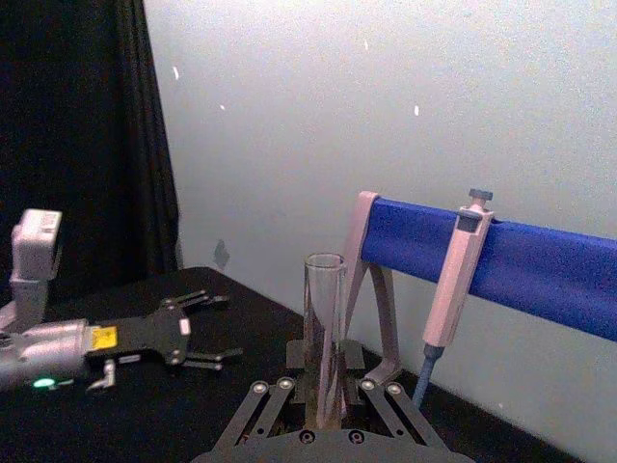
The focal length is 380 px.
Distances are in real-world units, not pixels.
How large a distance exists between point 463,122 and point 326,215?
0.26m

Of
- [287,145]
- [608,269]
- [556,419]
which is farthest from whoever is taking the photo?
[287,145]

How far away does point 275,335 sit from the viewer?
0.64 m

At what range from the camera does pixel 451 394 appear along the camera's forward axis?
0.50 m

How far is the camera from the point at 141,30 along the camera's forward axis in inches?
35.21

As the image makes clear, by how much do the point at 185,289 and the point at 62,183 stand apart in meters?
0.38

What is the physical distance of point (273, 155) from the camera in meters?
0.68

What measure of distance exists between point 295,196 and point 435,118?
0.28m

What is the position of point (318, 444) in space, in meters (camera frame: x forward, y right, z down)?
(0.098, 0.003, 0.055)

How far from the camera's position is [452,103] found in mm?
432

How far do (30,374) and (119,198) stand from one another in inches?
27.17

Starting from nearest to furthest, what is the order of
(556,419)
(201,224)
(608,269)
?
(608,269) → (556,419) → (201,224)

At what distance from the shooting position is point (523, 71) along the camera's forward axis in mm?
375

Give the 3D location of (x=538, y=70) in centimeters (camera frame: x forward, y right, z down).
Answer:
(36.6, 22.6, -15.7)

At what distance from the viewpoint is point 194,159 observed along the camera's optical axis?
34.87 inches

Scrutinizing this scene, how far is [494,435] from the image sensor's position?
435mm

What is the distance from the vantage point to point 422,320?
52.1 centimetres

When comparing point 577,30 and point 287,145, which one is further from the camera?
point 287,145

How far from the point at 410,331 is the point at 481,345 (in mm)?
100

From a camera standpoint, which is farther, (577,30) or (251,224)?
(251,224)

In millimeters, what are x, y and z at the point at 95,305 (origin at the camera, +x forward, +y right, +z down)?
(743, -414, 145)

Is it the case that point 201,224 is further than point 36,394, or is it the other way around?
point 201,224

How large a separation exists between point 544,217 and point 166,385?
0.51 metres
